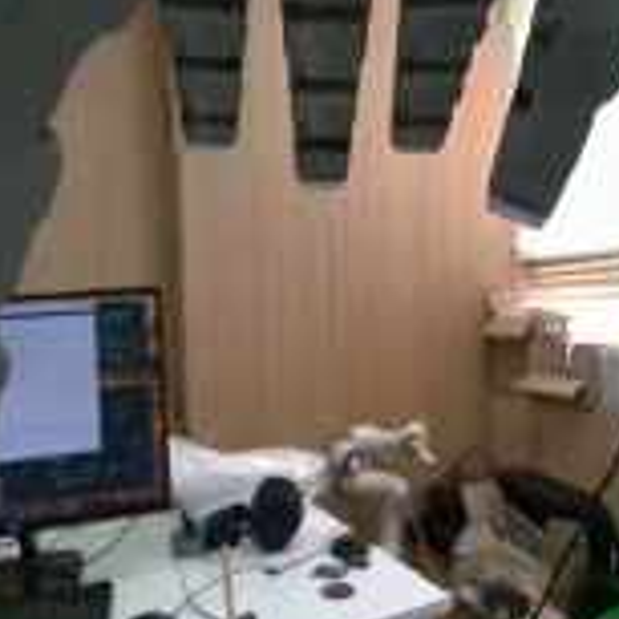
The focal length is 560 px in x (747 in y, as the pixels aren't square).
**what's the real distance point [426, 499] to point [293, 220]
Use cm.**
142.3

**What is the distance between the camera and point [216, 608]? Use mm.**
852

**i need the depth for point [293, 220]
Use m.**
2.828

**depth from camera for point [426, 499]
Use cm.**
316.4

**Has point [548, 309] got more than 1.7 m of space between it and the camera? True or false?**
true

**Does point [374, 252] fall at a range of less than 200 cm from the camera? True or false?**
false

